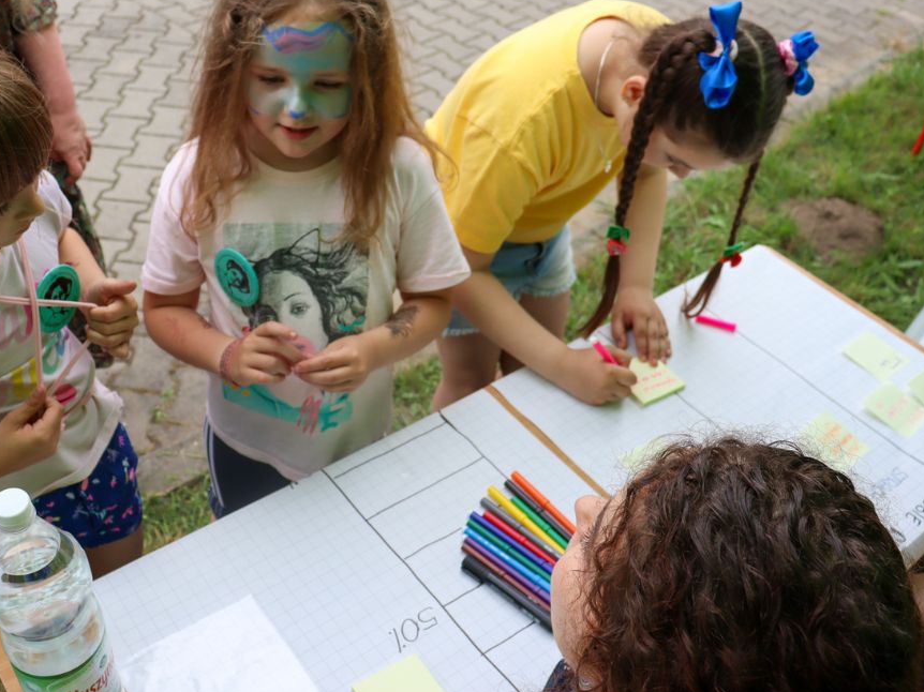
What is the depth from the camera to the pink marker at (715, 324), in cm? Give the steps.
Edge pixels: (694, 316), (737, 330)
Actual span parallel to the image plane ≈ 9.7 cm
Apparent span = √((737 - 694)² + (330 - 316)²) = 45 px
Focal length ≈ 880 px
Distance = focal length · actual span / apparent span = 880 · 9.7 / 45 = 189.7 cm
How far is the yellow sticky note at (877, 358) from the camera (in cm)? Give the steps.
Edge pixels: (852, 339), (896, 371)
Actual span parallel to the image plane ≈ 11.5 cm
Apparent span = √((896 - 852)² + (371 - 339)²) = 54 px
Distance = focal length · actual span / apparent span = 880 · 11.5 / 54 = 187.4 cm
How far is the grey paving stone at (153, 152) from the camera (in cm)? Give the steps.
Edge pixels: (129, 162), (182, 136)
Actual span parallel to the image plane ≈ 26.9 cm
Apparent span = √((182 - 129)² + (162 - 136)²) = 59 px
Distance = focal length · actual span / apparent span = 880 · 26.9 / 59 = 401.2 cm
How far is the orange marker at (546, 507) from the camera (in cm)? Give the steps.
Edge pixels: (511, 472), (573, 532)
Actual span parallel to the image plane ≈ 14.4 cm
Apparent span = √((573 - 511)² + (532 - 472)²) = 86 px
Distance = focal length · actual span / apparent span = 880 · 14.4 / 86 = 147.3 cm
